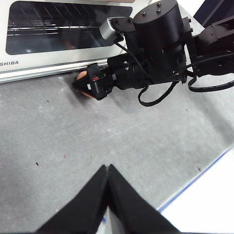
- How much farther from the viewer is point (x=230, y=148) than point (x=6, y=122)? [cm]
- 22.0cm
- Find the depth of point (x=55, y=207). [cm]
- 29.9cm
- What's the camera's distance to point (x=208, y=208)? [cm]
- 41.4cm
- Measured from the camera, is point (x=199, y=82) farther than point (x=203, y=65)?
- Yep
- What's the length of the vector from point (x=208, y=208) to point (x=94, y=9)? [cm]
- 39.8cm
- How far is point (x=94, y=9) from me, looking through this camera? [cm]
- 35.0cm
